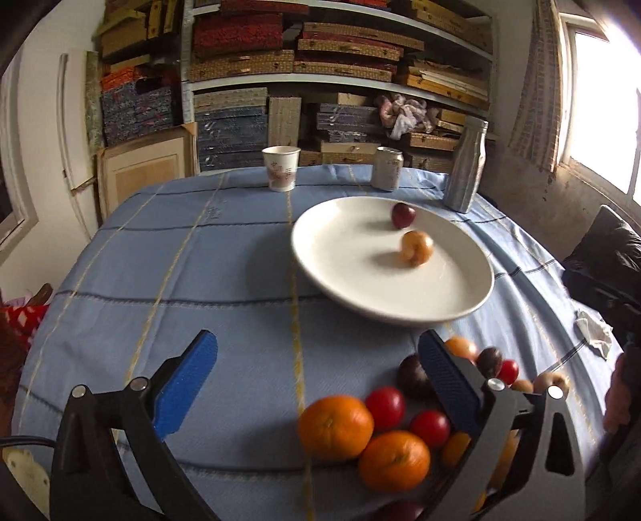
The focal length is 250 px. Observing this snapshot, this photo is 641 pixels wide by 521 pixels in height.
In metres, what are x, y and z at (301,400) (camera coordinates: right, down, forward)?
(-0.012, 0.103, 0.166)

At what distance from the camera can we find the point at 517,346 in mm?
197

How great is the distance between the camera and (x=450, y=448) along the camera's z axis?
0.11m

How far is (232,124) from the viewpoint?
1082 millimetres

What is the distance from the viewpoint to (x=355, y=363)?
19.4 cm

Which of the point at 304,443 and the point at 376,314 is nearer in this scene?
the point at 304,443

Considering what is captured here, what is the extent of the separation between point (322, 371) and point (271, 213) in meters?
0.28

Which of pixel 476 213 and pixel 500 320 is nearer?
pixel 500 320

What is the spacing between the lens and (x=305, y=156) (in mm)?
1251

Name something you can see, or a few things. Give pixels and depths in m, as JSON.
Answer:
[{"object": "drink can", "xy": [386, 168], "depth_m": 0.473}, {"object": "white plate", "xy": [340, 257], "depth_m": 0.298}, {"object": "yellow-brown fruit", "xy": [417, 249], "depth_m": 0.279}, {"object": "metal bottle", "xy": [466, 164], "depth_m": 0.403}, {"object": "paper cup", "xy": [281, 167], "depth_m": 0.441}, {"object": "dark red fruit", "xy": [403, 215], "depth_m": 0.351}]

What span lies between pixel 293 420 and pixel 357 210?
0.30 metres

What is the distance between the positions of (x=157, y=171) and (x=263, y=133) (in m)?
0.60

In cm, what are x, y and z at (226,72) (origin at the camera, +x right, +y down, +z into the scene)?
(-44.3, -93.5, 87.1)

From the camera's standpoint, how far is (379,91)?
1160mm

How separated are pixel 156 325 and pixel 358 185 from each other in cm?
47.3

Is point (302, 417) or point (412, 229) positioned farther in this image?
point (412, 229)

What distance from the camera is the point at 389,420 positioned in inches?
5.32

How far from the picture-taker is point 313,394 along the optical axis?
0.17 metres
